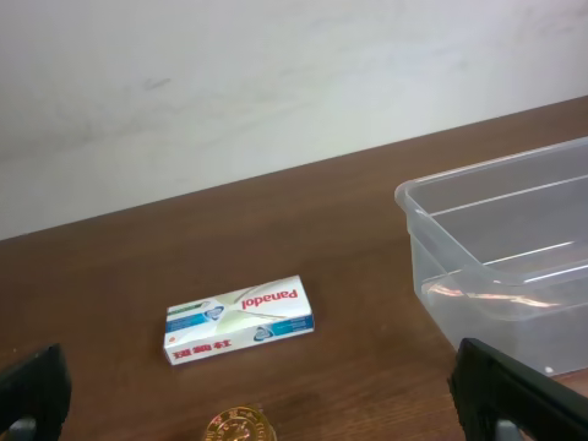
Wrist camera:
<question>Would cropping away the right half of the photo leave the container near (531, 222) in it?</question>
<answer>no</answer>
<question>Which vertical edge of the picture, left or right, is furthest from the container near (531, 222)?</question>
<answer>left</answer>
